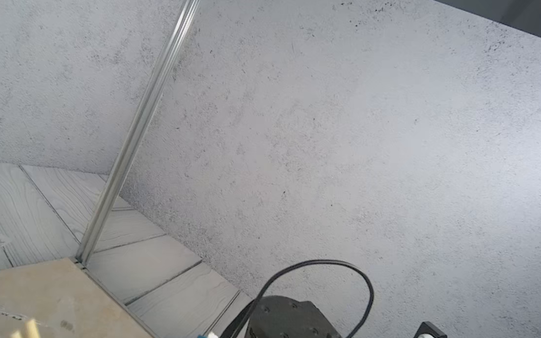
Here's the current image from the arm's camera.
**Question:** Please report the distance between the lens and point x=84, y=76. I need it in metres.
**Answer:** approx. 0.679 metres

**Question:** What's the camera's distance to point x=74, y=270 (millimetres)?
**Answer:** approx. 807 millimetres

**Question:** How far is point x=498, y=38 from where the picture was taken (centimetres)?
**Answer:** approx. 69.6 centimetres

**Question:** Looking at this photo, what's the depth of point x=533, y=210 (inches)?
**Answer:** approx. 26.1 inches

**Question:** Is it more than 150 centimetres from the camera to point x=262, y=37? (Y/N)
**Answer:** N

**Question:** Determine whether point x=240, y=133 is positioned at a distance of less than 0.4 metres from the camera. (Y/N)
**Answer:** N

